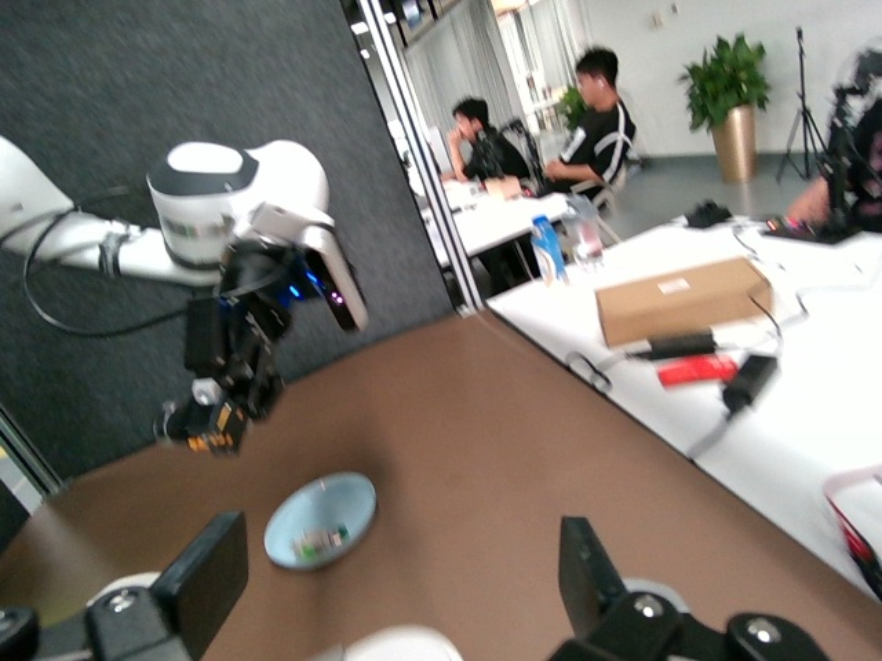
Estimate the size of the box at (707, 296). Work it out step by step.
Actual size ≈ 29.7 cm
Endpoints: (600, 320), (768, 283)
Apparent size = sqrt((768 - 600)^2 + (320 - 283)^2) = 172 px
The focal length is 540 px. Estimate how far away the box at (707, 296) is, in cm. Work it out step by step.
Distance from the camera = focal length * actual size / apparent size = 540 * 29.7 / 172 = 93.2 cm
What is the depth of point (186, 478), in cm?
113.9
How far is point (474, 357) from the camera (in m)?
1.192
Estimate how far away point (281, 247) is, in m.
0.517
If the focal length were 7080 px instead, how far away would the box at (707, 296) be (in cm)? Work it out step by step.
Distance from the camera = focal length * actual size / apparent size = 7080 * 29.7 / 172 = 1222.5 cm
